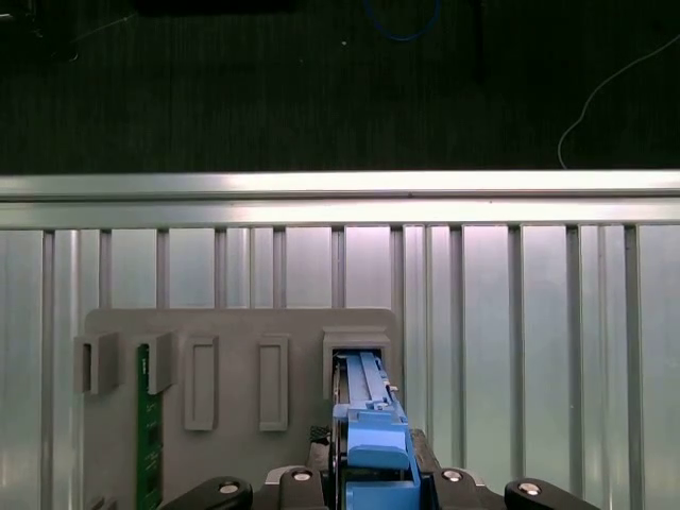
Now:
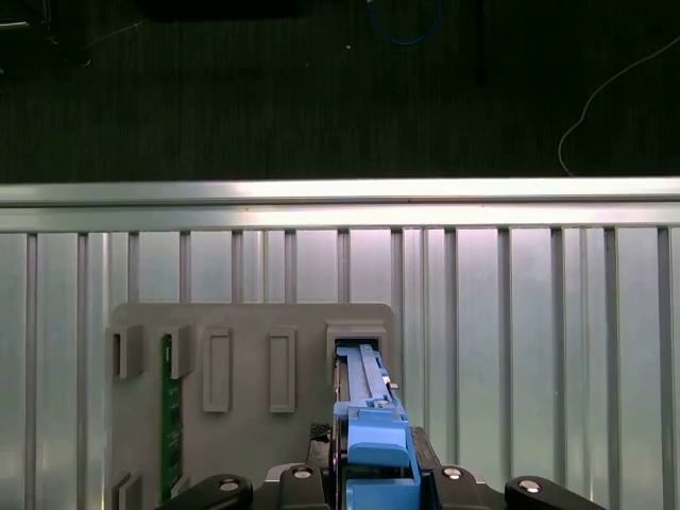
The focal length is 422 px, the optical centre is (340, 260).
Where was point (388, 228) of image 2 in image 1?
[387, 226]
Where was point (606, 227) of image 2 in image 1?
[626, 225]
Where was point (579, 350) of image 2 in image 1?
[597, 359]
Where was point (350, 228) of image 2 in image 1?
[345, 226]
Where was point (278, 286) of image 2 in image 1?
[266, 289]
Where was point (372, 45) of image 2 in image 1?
[368, 41]
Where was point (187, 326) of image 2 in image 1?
[167, 335]
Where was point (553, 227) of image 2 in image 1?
[568, 225]
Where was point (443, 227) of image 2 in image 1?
[448, 225]
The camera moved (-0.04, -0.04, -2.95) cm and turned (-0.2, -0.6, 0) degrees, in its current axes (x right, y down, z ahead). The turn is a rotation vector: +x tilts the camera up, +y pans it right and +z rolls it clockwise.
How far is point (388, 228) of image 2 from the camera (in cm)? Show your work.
Match in image 1: (387, 226)
Lens distortion: small
Without the rotation = (387, 226) rotated by (0.2, 0.6, 0) degrees = (391, 224)
Parallax in y = 224 - 228 = -4 px, too small to triangulate
Depth by eye ~ 31.3 cm
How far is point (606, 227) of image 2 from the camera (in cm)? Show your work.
Match in image 1: (626, 225)
Lens distortion: small
Without the rotation = (626, 225) rotated by (0.2, 0.6, 0) degrees = (633, 223)
Parallax in x = 633 - 606 = 27 px
Pixels from centre = 633 - 340 = 293 px
Depth = (focal length * move right - pixels from centre * move ahead) / parallax = (422 * (-0.04) - 293 * (-2.95)) / 27 = (-16.88 - (-864.35)) / 27 = 847.47 / 27 = 31.4 cm
